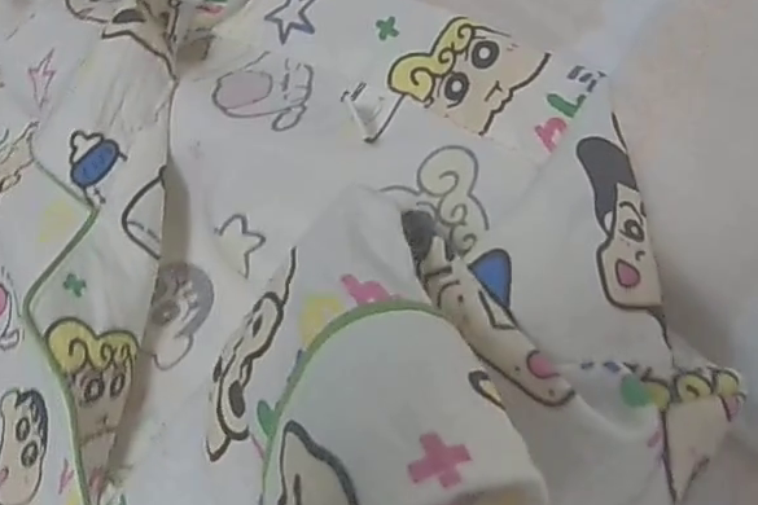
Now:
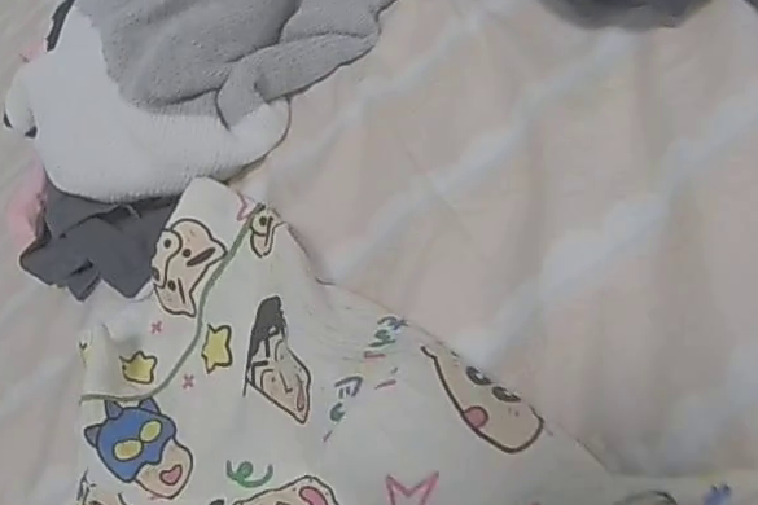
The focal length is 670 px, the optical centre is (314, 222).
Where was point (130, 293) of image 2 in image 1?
out of view
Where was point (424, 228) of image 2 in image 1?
out of view
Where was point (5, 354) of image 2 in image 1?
out of view
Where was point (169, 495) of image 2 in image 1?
out of view
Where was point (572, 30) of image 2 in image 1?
out of view
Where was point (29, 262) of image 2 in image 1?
out of view
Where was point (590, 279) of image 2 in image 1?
out of view
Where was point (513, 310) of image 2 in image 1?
out of view
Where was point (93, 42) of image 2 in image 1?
out of view
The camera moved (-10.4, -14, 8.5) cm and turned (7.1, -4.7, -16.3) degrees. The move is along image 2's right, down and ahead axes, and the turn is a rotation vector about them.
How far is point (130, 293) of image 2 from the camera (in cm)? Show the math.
Same point in image 1: out of view, so can't triangulate
Estimated depth ≈ 36.6 cm
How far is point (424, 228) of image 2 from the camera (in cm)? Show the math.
Same point in image 1: out of view, so can't triangulate
Estimated depth ≈ 29.4 cm
